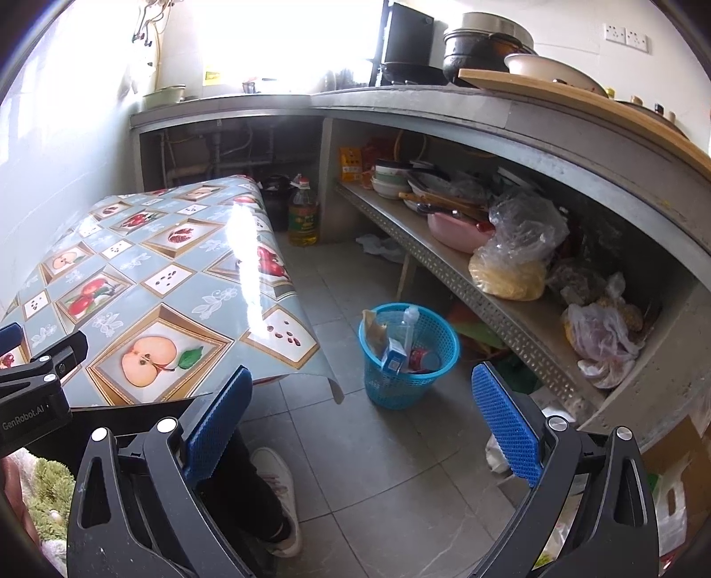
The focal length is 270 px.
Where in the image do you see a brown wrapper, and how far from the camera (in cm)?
(372, 329), 68.6 cm

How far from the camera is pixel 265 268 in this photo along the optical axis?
0.349 m

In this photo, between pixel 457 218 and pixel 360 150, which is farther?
pixel 360 150

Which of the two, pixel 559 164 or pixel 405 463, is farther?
pixel 405 463

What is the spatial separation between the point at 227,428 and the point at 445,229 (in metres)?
0.713

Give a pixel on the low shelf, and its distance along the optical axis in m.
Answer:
(498,311), 0.545 m

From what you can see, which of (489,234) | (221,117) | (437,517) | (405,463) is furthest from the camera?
(221,117)

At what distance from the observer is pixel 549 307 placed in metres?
0.564

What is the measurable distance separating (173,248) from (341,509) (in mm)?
630

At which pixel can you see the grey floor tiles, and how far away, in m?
[391,463], 0.584 m

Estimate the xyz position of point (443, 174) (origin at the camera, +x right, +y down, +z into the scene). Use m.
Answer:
(0.384, -0.566, 1.192)

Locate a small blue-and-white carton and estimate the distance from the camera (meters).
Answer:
(393, 356), 0.583 meters

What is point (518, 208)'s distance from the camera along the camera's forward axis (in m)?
0.505

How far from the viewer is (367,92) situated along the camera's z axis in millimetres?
668

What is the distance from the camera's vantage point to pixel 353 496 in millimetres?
503

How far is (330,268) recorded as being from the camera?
1241mm

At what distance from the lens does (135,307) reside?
0.254m

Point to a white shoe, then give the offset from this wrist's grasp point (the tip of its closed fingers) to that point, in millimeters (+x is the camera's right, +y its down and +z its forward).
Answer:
(280, 480), offset (-178, 365, 333)

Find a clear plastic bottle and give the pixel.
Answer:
[409, 320]

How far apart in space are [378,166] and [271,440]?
999 millimetres

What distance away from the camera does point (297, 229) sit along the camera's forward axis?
1.332m

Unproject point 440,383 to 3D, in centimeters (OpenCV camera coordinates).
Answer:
(24.0, 28.5, 80.0)

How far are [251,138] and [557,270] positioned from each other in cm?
163.5
